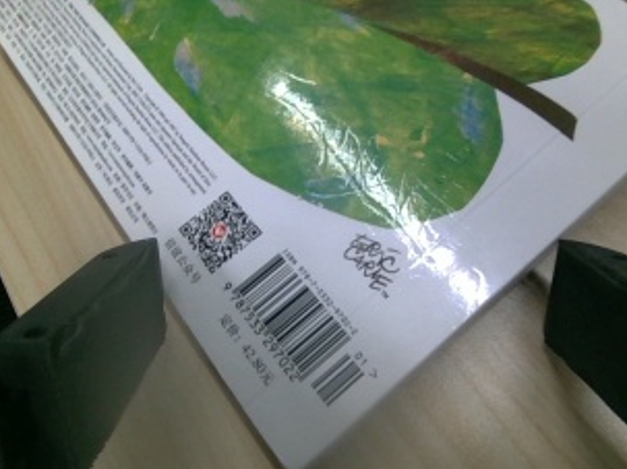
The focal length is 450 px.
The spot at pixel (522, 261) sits 89 mm from the camera.
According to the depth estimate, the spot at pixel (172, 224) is 108 mm from the camera.
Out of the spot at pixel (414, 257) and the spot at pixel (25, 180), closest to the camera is the spot at pixel (414, 257).
